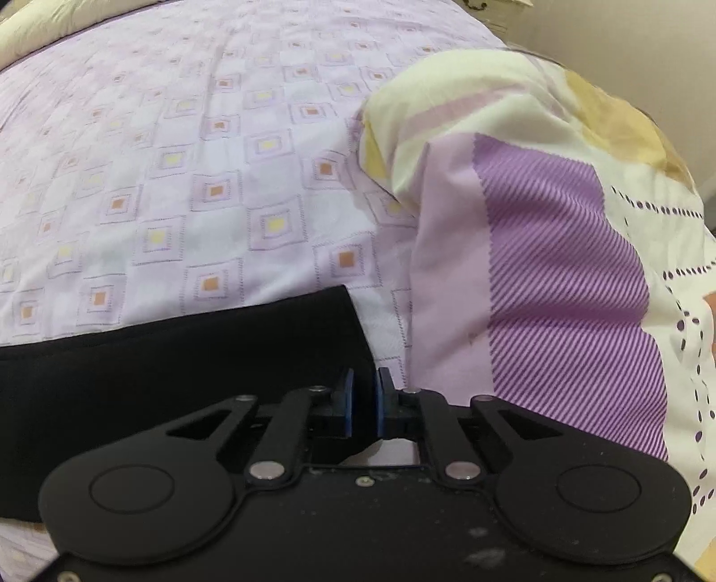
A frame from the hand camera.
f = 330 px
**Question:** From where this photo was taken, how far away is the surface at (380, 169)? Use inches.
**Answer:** 9.0 inches

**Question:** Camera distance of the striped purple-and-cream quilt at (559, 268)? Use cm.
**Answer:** 14.7 centimeters

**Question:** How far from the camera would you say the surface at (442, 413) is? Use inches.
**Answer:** 3.2 inches

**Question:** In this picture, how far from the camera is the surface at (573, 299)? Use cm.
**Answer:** 14.2 centimeters

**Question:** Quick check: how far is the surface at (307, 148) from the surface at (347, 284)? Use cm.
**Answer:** 12.1 centimeters

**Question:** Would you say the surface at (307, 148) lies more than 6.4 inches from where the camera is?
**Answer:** Yes

